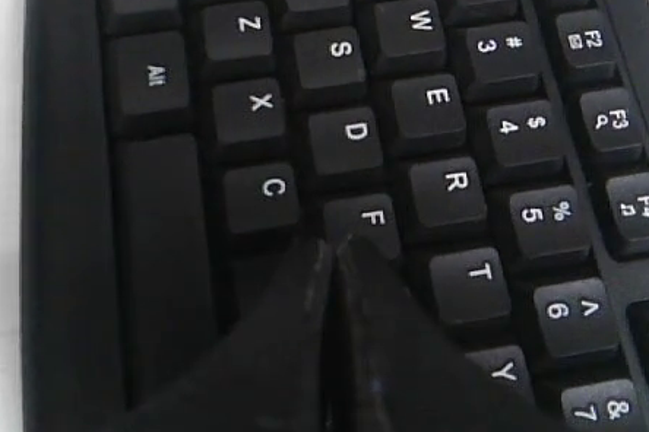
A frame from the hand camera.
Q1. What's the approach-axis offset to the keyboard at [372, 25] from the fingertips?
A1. The keyboard: 0.059 m.

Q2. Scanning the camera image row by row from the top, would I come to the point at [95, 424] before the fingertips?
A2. No.

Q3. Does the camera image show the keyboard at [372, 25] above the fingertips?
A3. Yes.

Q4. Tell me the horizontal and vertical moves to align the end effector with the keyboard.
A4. 0.010 m right and 0.039 m up to line up with the keyboard.

